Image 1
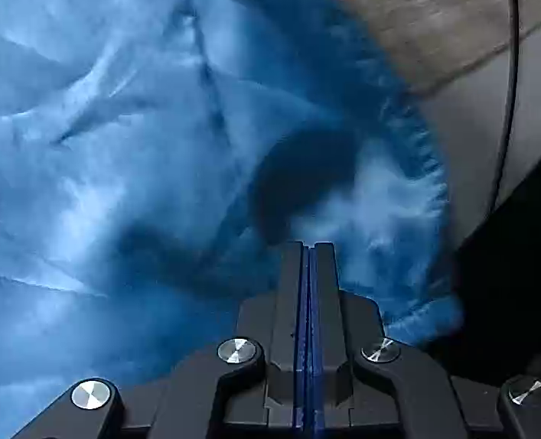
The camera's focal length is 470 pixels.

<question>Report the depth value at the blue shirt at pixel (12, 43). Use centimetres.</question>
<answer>Estimated at 14 cm.</answer>
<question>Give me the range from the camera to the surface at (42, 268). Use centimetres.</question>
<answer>It's 13 cm away.</answer>
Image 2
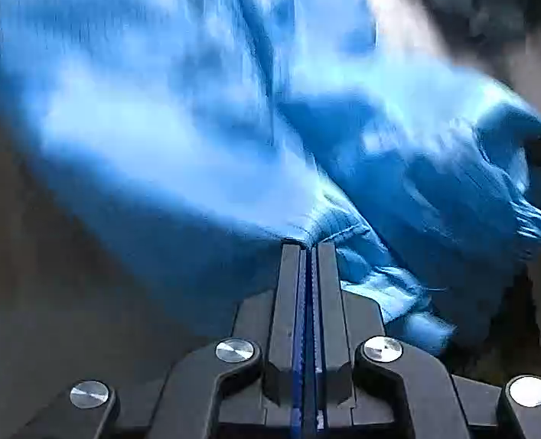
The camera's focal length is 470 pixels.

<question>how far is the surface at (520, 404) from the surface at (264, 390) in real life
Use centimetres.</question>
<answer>4 cm or so.</answer>
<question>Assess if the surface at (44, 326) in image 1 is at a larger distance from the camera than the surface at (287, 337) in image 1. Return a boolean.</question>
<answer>true</answer>
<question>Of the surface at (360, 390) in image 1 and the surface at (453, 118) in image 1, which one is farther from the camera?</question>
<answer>The surface at (453, 118) in image 1.</answer>
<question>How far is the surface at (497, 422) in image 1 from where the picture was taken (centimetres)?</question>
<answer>It's roughly 7 cm from the lens.</answer>
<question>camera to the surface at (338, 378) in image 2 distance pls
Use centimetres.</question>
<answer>It's about 8 cm away.</answer>
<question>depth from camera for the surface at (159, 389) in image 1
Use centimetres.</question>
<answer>Around 8 cm.</answer>
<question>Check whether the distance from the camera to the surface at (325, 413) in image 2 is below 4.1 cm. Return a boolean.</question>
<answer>false</answer>
